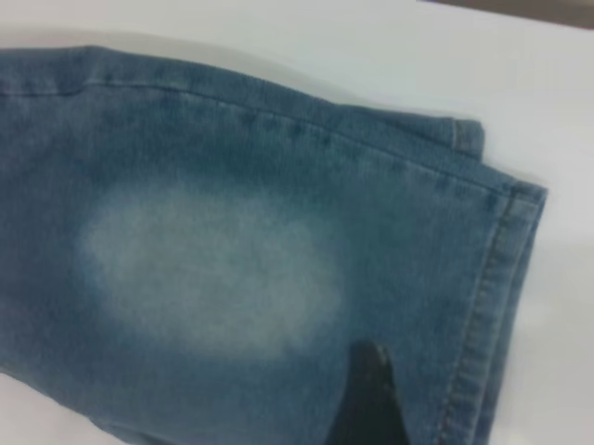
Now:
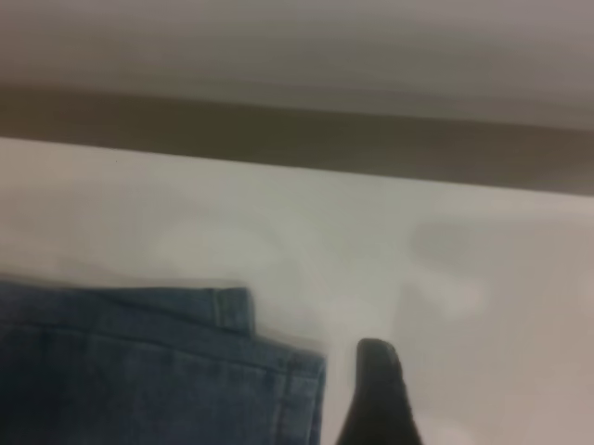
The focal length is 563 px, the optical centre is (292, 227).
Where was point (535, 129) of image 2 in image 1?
out of view
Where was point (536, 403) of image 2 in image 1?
out of view
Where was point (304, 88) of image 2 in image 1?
out of view
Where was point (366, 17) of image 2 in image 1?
out of view
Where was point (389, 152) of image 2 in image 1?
out of view
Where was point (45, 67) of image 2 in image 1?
out of view
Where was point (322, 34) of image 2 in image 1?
out of view
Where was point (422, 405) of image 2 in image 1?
out of view
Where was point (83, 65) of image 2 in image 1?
out of view
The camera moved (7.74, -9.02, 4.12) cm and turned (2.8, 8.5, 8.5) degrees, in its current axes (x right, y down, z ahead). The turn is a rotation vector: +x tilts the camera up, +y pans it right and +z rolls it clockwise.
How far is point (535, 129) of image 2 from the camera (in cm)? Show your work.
Match in image 1: out of view, so can't triangulate
Depth ≈ 36.0 cm
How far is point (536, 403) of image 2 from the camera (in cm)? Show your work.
Match in image 1: out of view, so can't triangulate
Depth ≈ 31.2 cm
